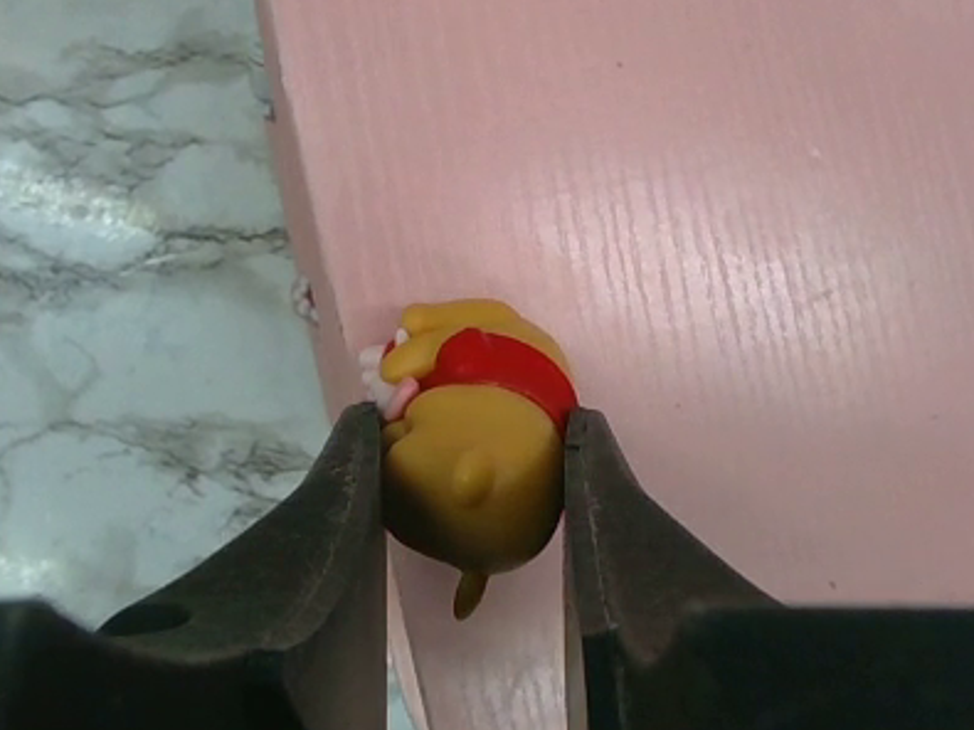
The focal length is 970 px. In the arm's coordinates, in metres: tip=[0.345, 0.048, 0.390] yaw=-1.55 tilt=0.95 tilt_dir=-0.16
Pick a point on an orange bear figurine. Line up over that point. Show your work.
Orange bear figurine: pixel (472, 393)
Going straight down, the gripper lands at: (487, 426)
Offset right in the picture ≈ -0.005 m
Offset up in the picture ≈ 0.006 m
Picture right, in the arm's axes = (cos(yaw), sin(yaw)) = (cos(-1.55), sin(-1.55)) = (0.021, -1.000)
Picture up, in the arm's axes = (-sin(yaw), cos(yaw)) = (1.000, 0.021)
Move = offset right · picture right + offset up · picture up = -0.005 · (0.021, -1.000) + 0.006 · (1.000, 0.021) = (0.006, 0.005) m
New position = tip + move = (0.345, 0.048) + (0.006, 0.005) = (0.351, 0.053) m
Length of the move = √(0.006² + 0.005²) = 0.008 m
Lined up before the move (within 0.02 m)? 0.008 < 0.02, so yes
